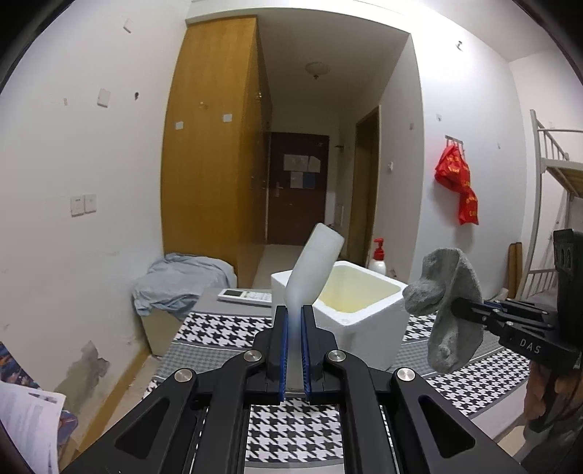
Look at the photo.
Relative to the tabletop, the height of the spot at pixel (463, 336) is 18.7cm.
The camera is 30.3cm above the tabletop.
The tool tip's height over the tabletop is 23.2cm.
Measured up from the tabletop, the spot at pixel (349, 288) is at 11.9cm.
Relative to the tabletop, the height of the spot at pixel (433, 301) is 20.7cm.
